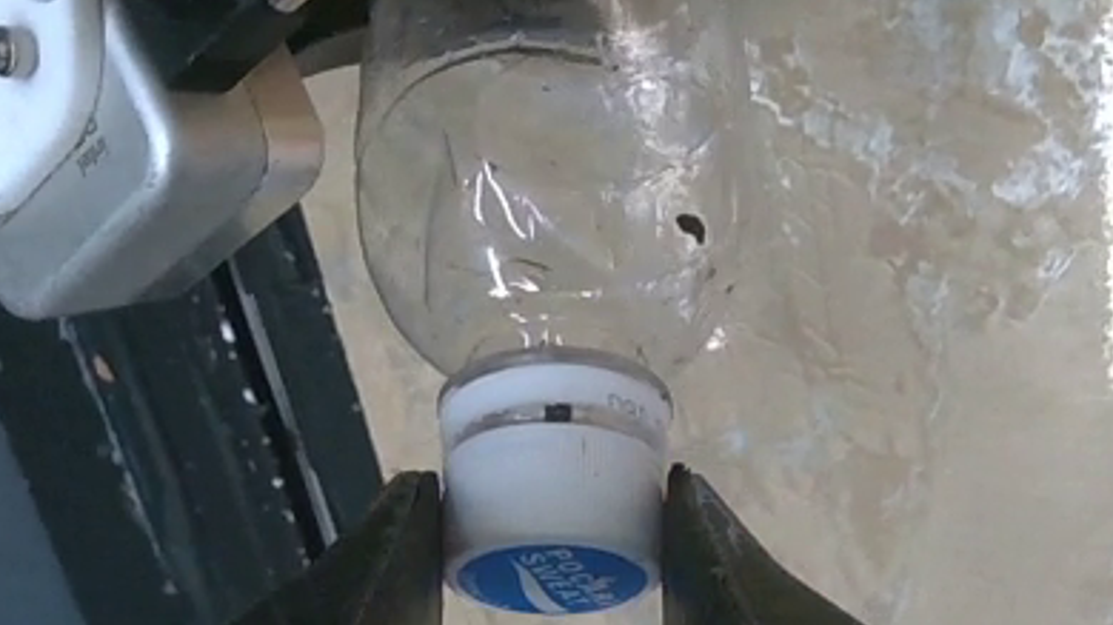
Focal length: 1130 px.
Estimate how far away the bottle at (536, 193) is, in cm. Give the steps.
Physical span ≈ 5.6 cm
Endpoints: (357, 180), (741, 208)
Span in pixels = sqrt((741 - 357)^2 + (208 - 180)^2) = 385 px
Distance from the camera = focal length * physical span / span in pixels = 1130 * 5.6 / 385 = 16.4 cm
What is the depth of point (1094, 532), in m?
0.32
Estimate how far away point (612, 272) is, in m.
0.15
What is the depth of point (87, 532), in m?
0.43
